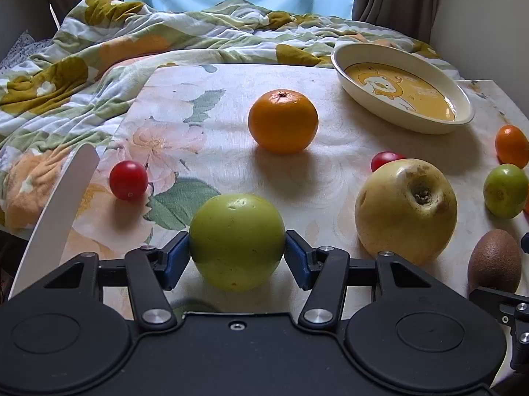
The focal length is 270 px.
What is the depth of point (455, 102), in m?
0.27
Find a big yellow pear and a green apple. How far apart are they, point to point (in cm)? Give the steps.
Big yellow pear: pixel (405, 204), depth ≈ 13.0 cm
Green apple: pixel (238, 239), depth ≈ 12.4 cm
Gap in the image plane ≈ 9.3 cm
Depth gap = 13.0 − 12.4 = 0.6 cm
Total distance = √(gap in the image plane² + depth gap²) = √(9.3² + 0.6²) = 9.3 cm
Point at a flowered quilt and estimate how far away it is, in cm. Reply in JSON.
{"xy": [9, 140], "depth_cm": 54.5}
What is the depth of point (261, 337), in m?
0.06
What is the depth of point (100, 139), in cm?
55.0
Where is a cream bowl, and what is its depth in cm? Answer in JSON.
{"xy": [346, 55], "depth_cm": 32.7}
